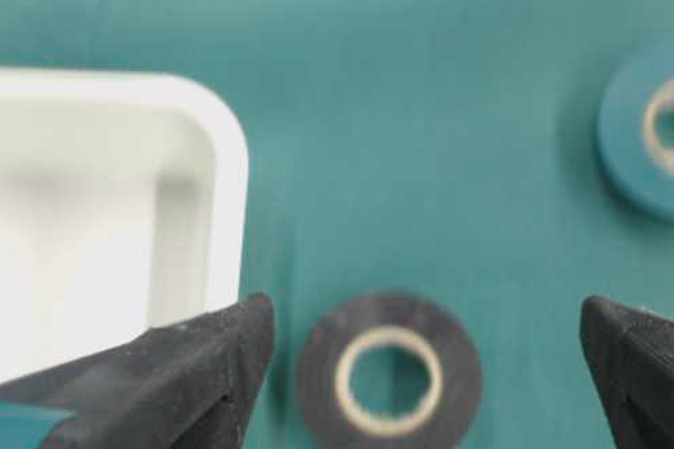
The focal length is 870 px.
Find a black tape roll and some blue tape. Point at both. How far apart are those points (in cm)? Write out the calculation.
Black tape roll: at (373, 442), depth ≈ 30.9 cm
Blue tape: at (667, 194), depth ≈ 32.6 cm
Offset across the image ≈ 14.2 cm
Depth offset = 32.6 - 30.9 = 1.7 cm
Distance = √(offset across the image² + depth offset²) = √(14.2² + 1.7²) = 14.3 cm
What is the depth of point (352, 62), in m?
0.35
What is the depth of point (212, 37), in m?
0.35
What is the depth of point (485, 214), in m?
0.34
